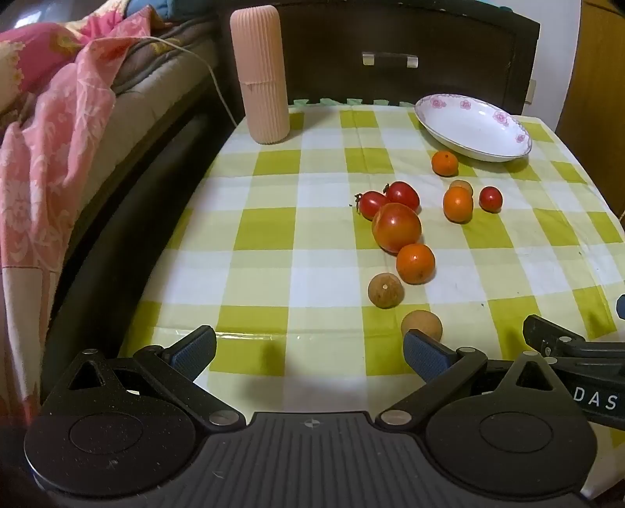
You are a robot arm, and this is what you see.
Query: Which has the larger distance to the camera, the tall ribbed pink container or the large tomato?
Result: the tall ribbed pink container
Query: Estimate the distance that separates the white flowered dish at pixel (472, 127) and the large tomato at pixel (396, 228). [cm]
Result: 30.2 cm
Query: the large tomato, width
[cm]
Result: 4.2 cm
